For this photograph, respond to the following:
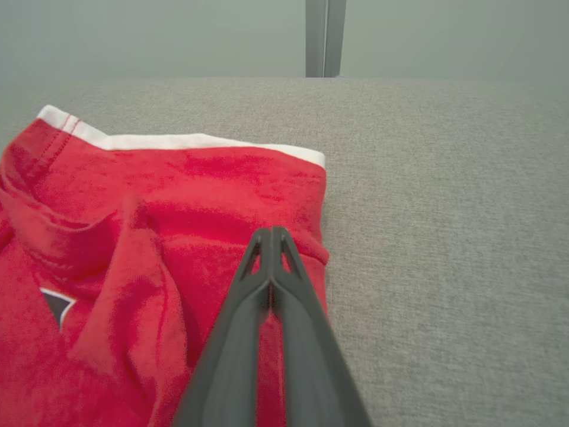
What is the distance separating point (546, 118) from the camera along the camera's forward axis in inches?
9.86

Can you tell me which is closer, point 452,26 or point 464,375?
point 464,375

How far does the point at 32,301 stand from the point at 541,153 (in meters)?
0.343

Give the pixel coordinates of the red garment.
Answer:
(117,208)

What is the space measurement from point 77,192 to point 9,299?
2.71 inches

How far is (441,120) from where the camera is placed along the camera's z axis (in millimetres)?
251

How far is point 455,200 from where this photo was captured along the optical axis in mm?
192

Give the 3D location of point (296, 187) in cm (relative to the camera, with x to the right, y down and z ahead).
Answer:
(0.6, -1.4, 15.9)

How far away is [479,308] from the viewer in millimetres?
148

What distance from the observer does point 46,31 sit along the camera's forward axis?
1.891 feet

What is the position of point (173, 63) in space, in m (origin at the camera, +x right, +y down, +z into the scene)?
(-0.243, -0.329, 0.610)

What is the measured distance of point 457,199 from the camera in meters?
0.193

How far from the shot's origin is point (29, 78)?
66.8 centimetres

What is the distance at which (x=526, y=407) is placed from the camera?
0.402 feet

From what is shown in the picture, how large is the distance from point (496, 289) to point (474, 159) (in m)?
0.104

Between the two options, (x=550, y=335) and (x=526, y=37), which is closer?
(x=550, y=335)

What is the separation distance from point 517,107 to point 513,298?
0.635 feet
